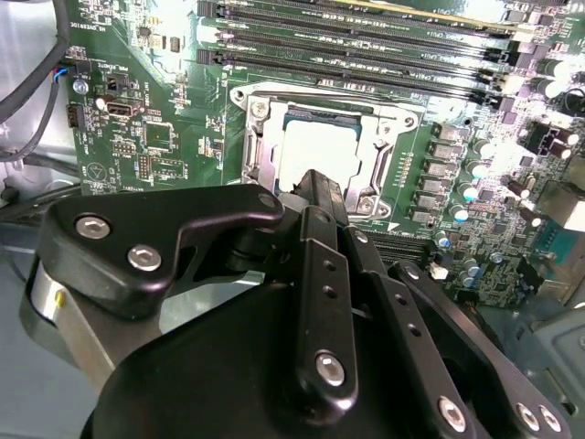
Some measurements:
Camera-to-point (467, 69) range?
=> 184 mm
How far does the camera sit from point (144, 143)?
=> 214 mm
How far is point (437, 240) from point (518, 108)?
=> 87 mm
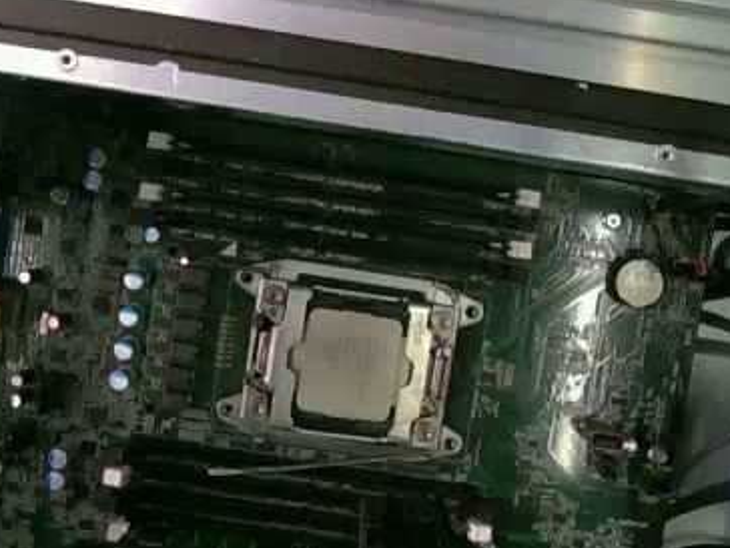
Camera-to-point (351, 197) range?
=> 329 mm
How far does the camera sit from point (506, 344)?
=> 341 mm
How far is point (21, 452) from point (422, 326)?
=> 176 mm
